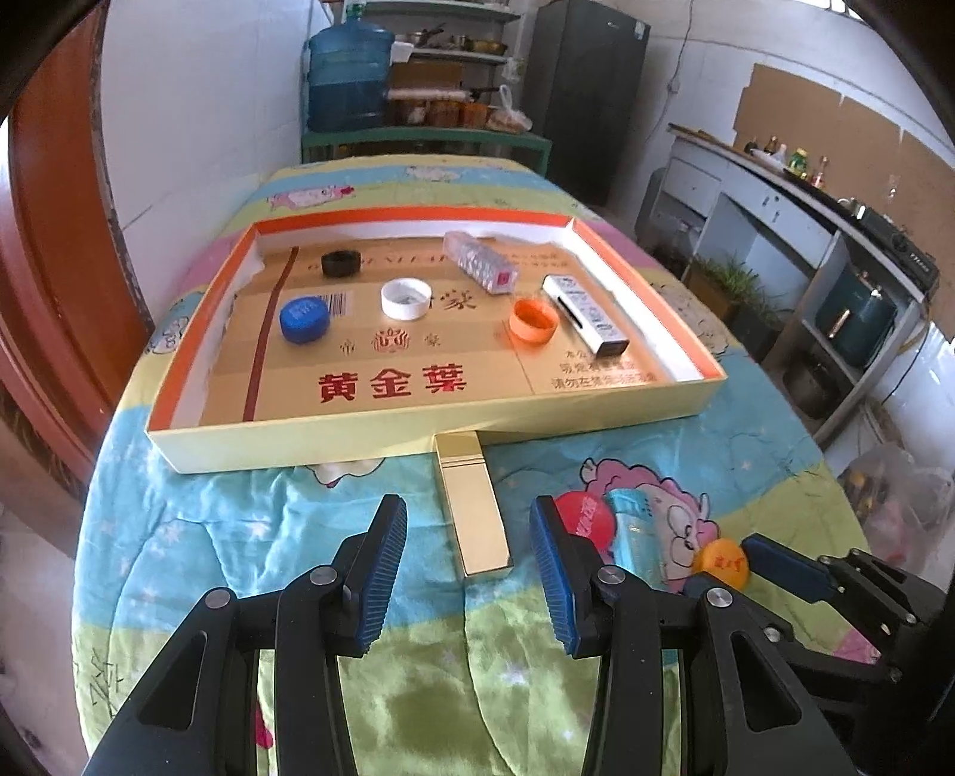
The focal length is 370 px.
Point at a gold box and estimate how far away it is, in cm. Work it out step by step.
Position in the image: (475, 514)
Opposite edges: (447, 508), (495, 495)
Size in pixels = √((495 − 447)² + (508 − 495)²) = 50 px
True size ≈ 1.9 cm
Depth = focal length × true size ÷ size in pixels = 370 × 1.9 ÷ 50 = 14.1 cm
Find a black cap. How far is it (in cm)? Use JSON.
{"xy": [341, 264], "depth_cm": 23.8}
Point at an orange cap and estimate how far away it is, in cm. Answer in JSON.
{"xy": [535, 321], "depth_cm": 22.9}
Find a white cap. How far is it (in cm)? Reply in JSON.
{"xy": [406, 299], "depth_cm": 21.7}
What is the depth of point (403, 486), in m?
0.150
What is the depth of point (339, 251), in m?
0.253
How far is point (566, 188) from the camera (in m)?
1.967
